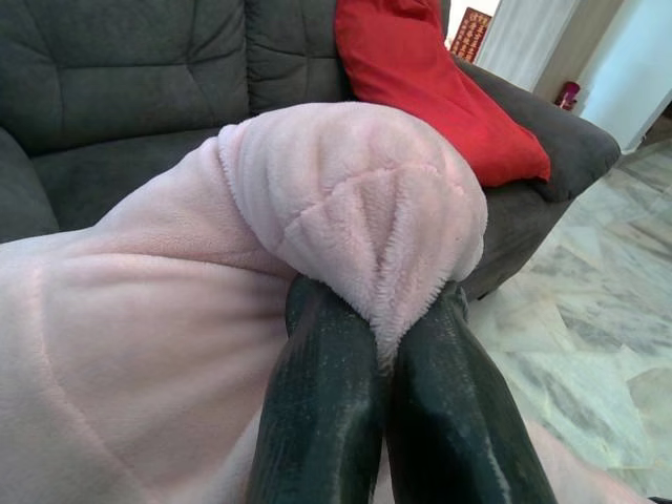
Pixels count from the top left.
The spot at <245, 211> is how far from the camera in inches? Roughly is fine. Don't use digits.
Four inches.
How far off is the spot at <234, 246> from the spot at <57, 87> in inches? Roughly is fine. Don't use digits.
Thirty-two inches.
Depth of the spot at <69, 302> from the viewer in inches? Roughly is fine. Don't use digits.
Four inches.
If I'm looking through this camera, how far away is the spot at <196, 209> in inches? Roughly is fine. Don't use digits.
Four inches.
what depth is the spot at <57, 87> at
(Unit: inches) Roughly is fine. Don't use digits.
Twenty-nine inches.
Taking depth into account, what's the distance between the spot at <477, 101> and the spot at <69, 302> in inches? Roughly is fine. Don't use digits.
Forty-two inches.
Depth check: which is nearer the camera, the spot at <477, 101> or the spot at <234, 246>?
The spot at <234, 246>.
